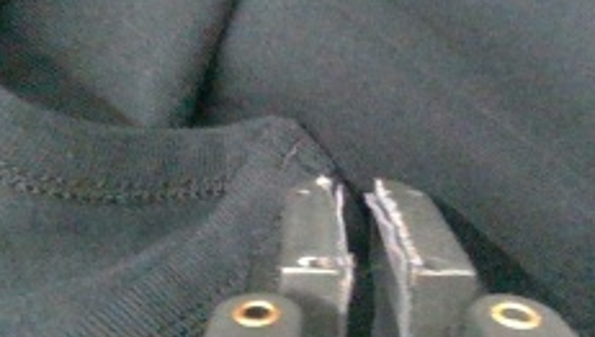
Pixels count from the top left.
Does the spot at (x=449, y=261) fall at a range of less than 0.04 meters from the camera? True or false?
false
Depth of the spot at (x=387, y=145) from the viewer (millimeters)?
around 109 millimeters
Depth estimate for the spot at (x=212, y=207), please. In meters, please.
around 0.112 meters
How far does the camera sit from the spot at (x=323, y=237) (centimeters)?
around 8.2 centimeters
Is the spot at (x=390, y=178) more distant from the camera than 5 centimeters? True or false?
true
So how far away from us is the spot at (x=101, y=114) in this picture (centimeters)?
around 12.9 centimeters
